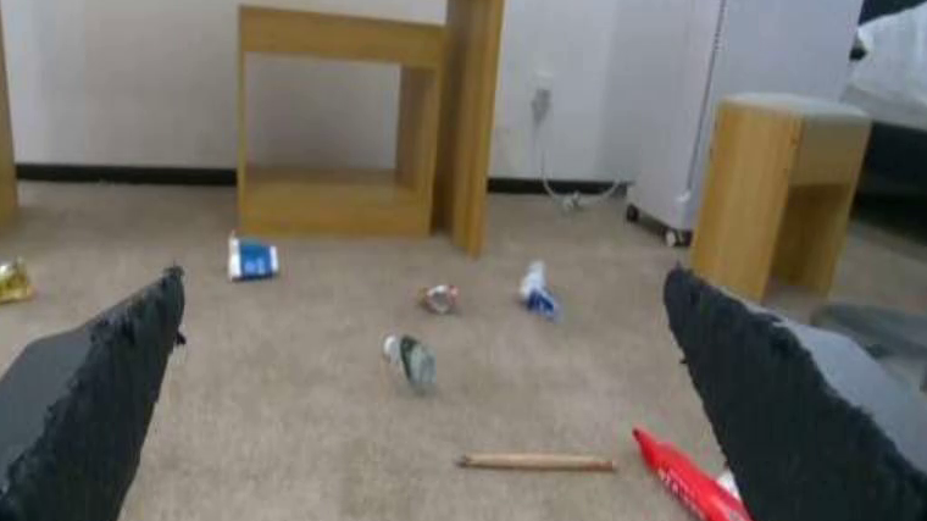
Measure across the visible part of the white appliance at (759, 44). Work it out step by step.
Physical size ≈ 59.3 cm
Opposite edges: (660, 26), (848, 61)
Apparent size = sqrt((848 - 660)^2 + (61 - 26)^2) = 191 px
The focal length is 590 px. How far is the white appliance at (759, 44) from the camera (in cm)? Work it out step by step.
Distance from the camera = focal length * physical size / apparent size = 590 * 59.3 / 191 = 183.2 cm
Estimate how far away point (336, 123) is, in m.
2.115
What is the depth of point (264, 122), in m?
2.062
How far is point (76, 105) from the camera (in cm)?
192.0
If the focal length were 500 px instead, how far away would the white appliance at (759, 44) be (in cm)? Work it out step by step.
Distance from the camera = focal length * physical size / apparent size = 500 * 59.3 / 191 = 155.2 cm
